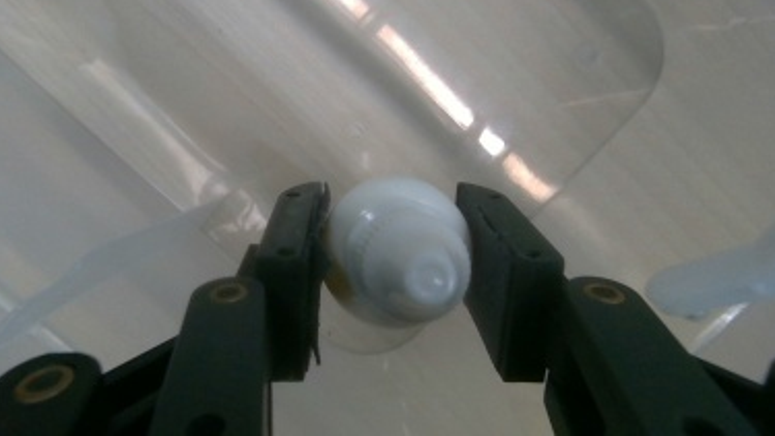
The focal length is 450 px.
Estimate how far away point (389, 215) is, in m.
0.082
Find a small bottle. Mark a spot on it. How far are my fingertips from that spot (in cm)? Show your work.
Where the fingertips would meet: pixel (381, 214), depth ≈ 11.2 cm
Small bottle: pixel (397, 232), depth ≈ 7.8 cm
Ahead = object depth − fingertip depth = 7.8 − 11.2 = -3.4 cm
Right of the fingertips ≈ 0.0 cm
Down from the fingertips ≈ 0.1 cm
Total distance = √(ahead² + right² + down²) = √((-3.4)² + 0.0² + 0.1²) = 3.4 cm
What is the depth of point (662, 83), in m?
0.170
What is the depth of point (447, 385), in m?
0.184
